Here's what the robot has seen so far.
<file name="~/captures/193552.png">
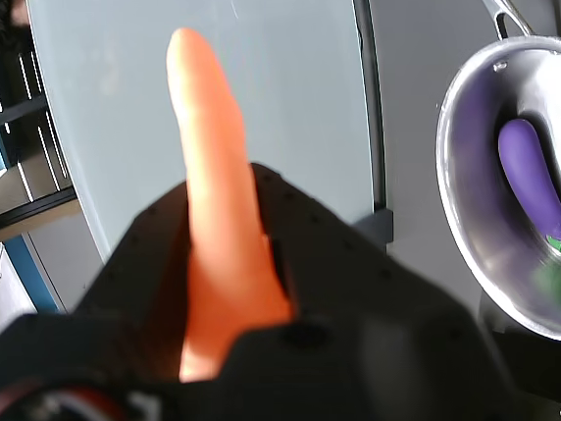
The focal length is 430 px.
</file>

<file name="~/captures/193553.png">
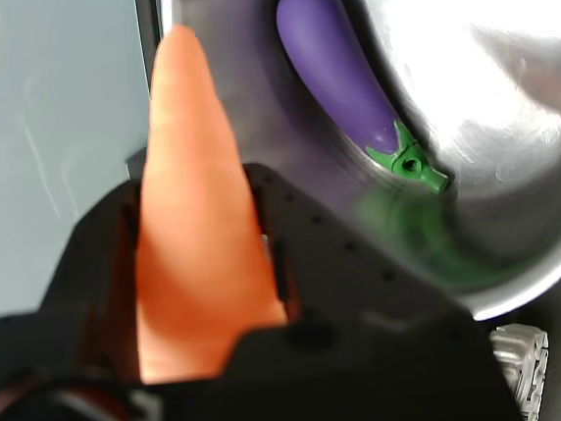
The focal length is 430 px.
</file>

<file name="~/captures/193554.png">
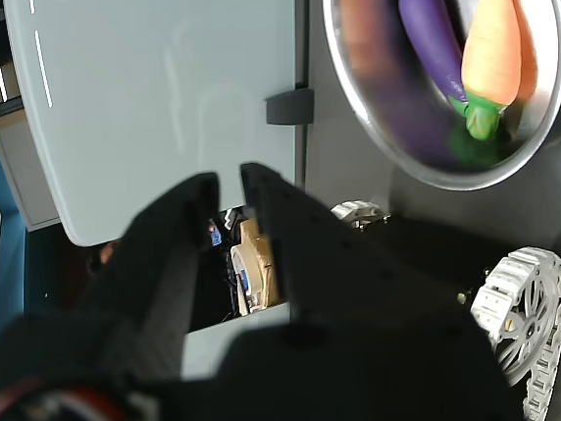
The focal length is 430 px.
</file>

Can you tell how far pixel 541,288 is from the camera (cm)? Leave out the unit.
24.6
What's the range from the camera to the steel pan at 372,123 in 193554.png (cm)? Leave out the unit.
30.9
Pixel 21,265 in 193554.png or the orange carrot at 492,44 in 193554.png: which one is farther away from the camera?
pixel 21,265 in 193554.png
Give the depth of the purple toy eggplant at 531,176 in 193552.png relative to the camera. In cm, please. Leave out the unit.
30.5
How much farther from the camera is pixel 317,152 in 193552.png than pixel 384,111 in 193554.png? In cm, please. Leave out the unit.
20.3
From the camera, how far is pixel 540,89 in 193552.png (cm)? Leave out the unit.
29.2
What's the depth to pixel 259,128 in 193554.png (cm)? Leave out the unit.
57.9
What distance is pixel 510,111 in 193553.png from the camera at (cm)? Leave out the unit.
18.7
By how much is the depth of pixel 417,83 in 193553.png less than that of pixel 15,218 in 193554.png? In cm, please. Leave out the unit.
310.5
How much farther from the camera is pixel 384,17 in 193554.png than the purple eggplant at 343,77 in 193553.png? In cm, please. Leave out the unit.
9.8
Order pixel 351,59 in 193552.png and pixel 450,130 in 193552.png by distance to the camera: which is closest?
pixel 450,130 in 193552.png
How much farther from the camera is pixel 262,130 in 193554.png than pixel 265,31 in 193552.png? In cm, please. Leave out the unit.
14.4
